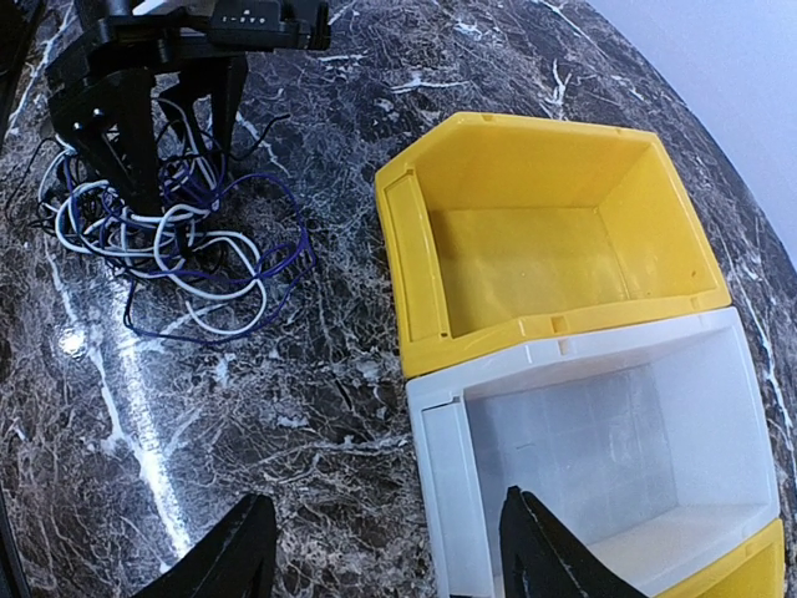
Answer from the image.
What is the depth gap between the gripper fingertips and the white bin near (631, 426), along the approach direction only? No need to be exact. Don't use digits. Eleven centimetres
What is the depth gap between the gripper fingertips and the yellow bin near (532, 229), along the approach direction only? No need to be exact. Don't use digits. Twenty centimetres
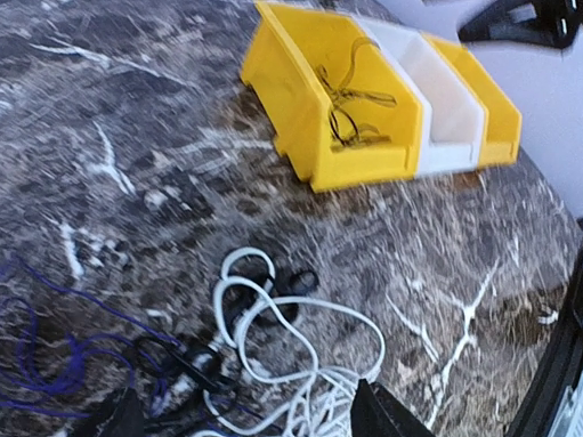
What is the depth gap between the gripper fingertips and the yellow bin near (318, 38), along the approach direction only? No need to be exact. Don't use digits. Thirty-five centimetres
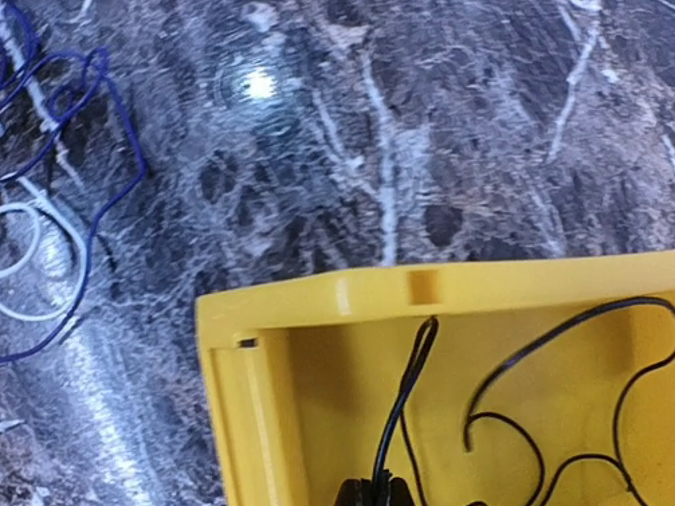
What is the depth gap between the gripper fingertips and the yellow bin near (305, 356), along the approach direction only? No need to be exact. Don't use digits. Seven centimetres
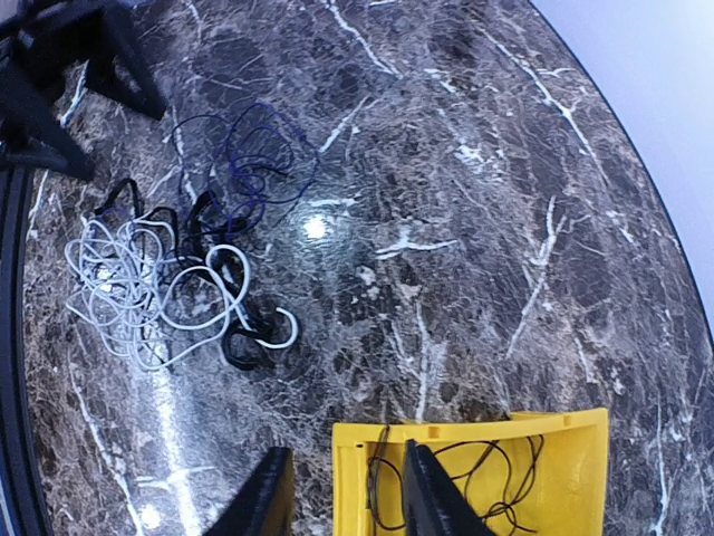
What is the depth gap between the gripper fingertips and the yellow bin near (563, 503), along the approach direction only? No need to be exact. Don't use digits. Five centimetres
